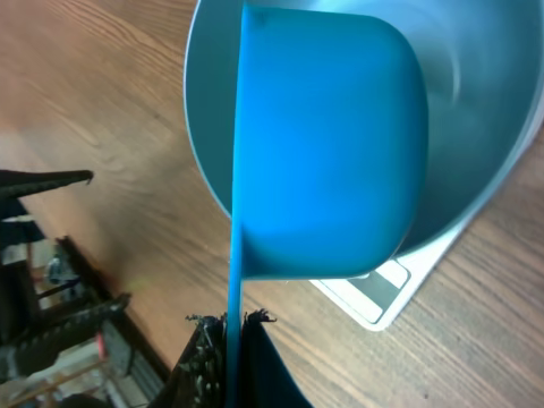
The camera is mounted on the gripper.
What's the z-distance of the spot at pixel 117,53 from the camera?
41.6 cm.
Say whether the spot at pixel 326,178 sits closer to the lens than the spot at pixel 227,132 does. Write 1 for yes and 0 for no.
1
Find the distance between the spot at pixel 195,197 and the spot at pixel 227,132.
16.4 cm.
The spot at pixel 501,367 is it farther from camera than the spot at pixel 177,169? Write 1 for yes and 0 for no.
0
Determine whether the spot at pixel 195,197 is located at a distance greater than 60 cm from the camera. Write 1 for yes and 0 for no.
0
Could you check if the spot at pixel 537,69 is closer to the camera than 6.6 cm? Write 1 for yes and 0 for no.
0
